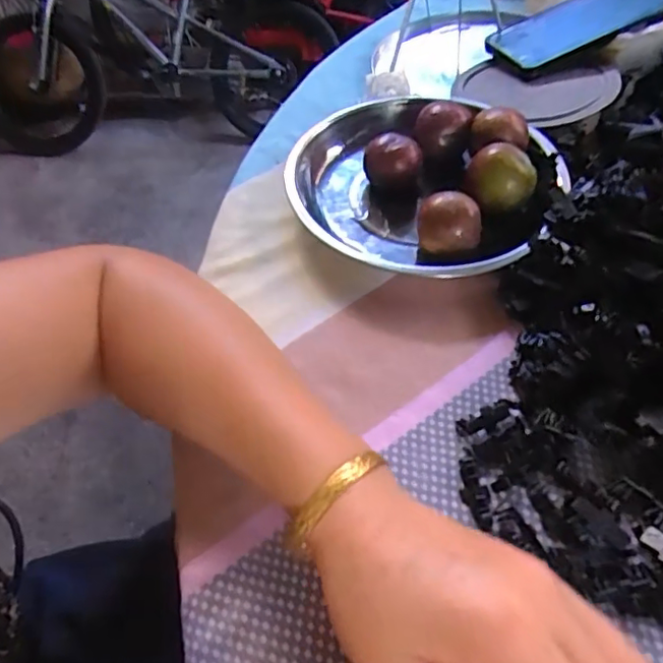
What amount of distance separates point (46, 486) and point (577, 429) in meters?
1.001

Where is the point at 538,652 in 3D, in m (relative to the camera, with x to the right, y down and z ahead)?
(0.061, 0.095, 0.184)

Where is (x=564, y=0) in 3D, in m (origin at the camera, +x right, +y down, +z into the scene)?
(0.224, -0.318, 0.573)

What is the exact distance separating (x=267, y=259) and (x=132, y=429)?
871mm

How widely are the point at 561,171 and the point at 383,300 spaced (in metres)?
0.163

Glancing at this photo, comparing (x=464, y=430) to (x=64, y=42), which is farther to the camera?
(x=64, y=42)

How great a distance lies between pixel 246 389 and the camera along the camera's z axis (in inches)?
11.13

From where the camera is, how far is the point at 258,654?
263 mm

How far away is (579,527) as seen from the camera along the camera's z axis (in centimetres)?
29.1

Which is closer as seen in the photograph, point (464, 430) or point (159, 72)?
point (464, 430)

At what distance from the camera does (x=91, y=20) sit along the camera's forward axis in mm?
1383

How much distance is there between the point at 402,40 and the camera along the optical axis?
0.598 meters

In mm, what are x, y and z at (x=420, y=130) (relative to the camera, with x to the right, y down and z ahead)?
(68, -154, 454)

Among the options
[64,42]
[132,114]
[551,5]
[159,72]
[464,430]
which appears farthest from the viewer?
[132,114]

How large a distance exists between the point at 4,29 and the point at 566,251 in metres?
1.587

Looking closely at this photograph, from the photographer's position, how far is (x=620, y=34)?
1.670 feet

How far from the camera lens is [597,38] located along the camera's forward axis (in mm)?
515

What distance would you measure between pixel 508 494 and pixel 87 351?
0.225 metres

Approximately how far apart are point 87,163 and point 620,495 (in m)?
1.593

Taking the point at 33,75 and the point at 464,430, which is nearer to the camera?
the point at 464,430

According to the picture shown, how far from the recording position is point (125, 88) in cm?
170.5

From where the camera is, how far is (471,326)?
0.374m

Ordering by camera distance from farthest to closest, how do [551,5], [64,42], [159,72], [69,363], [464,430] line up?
[159,72] > [64,42] > [551,5] > [464,430] > [69,363]
